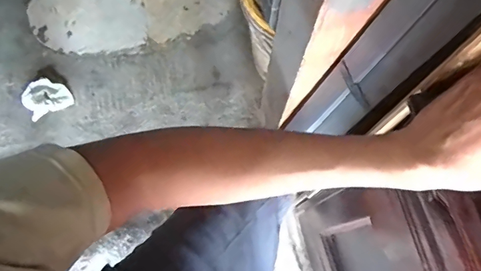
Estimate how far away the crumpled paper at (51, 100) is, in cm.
126.6
